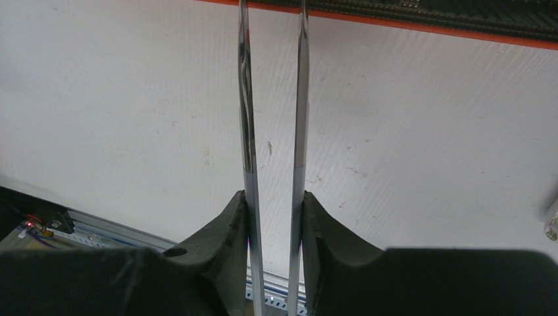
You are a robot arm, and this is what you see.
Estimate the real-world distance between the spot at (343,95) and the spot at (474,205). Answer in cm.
Around 16.3 centimeters.
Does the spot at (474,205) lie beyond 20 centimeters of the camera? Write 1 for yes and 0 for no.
1
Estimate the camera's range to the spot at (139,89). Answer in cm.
Around 25.1 centimeters.
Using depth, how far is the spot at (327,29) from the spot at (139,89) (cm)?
Around 17.0 centimeters.
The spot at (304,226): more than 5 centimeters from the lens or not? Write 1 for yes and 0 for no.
1
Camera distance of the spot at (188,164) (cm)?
Around 30.4 centimeters.
